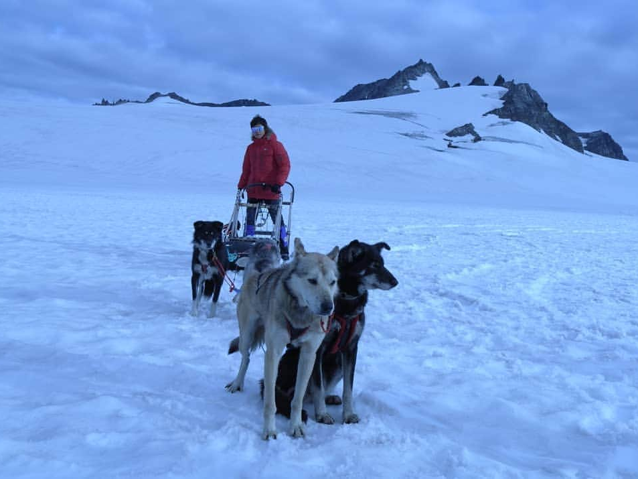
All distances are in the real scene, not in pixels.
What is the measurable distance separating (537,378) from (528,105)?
69368mm

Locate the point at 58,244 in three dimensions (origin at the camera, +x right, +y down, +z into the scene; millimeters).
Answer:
(-4681, 85, 8484)

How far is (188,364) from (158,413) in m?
0.82

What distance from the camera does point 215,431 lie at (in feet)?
8.63

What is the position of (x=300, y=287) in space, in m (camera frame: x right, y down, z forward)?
(-0.11, 0.28, 2.74)

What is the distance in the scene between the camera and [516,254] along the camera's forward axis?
943 centimetres

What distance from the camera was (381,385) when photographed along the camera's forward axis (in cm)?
341

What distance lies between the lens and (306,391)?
3.08 metres

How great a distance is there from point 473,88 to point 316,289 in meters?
76.0

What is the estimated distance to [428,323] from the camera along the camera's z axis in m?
4.91

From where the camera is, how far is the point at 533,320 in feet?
16.4

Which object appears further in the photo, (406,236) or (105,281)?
(406,236)

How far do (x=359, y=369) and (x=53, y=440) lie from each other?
212 cm

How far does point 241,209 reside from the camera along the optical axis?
39.1ft

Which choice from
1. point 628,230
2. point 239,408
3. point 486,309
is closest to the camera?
point 239,408

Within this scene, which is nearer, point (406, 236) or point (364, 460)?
point (364, 460)

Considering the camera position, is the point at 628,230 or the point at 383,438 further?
the point at 628,230

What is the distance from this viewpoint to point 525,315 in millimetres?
5165

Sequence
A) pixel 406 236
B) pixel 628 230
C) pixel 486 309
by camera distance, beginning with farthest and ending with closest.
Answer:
pixel 628 230 → pixel 406 236 → pixel 486 309

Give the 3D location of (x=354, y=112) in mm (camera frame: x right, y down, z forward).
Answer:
(4074, -14565, 53819)

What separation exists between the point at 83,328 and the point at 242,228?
14.3ft

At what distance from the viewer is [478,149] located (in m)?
44.5

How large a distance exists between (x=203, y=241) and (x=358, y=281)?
263 centimetres
